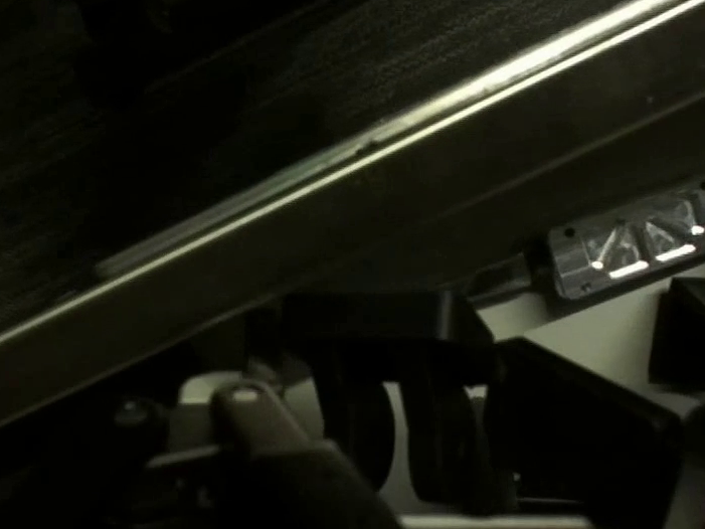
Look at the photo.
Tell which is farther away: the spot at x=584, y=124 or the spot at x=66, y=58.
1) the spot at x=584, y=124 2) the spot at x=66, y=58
2

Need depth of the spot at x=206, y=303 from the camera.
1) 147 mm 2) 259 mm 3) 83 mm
1

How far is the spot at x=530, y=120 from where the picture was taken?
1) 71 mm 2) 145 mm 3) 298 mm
2

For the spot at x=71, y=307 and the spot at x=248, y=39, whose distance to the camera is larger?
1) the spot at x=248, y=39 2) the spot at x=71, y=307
1

